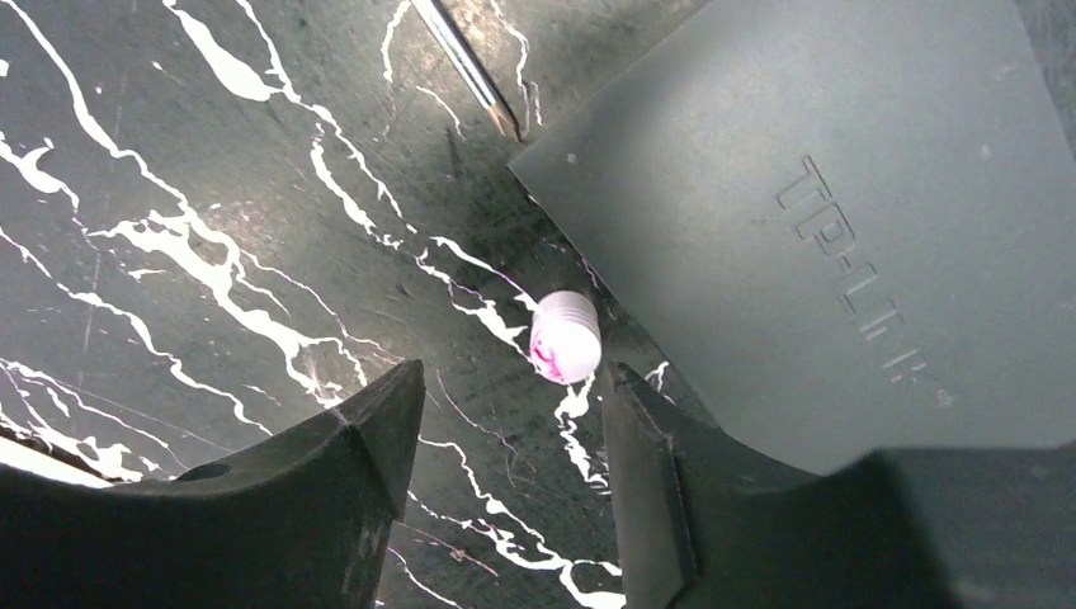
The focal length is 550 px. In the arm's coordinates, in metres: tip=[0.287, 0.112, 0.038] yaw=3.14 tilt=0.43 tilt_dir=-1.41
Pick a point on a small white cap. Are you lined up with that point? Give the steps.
Small white cap: at (566, 336)
Going straight down, the gripper lands at: (519, 328)
Error right in the image ≈ 0.015 m
Error up in the image ≈ 0.009 m
Image right, in the arm's axes = (cos(yaw), sin(yaw)) = (cos(3.14), sin(3.14)) = (-1.000, 0.002)
Image up, in the arm's axes = (-sin(yaw), cos(yaw)) = (-0.002, -1.000)
Move = error right * image right + error up * image up = 0.015 * (-1.000, 0.002) + 0.009 * (-0.002, -1.000) = (-0.015, -0.009) m
Target = tip + move = (0.287, 0.112) + (-0.015, -0.009) = (0.272, 0.103) m
Length of the move = sqrt((-0.015)^2 + (-0.009)^2) = 0.017 m
Lined up (within 0.02 m)? 0.017 < 0.02, so yes
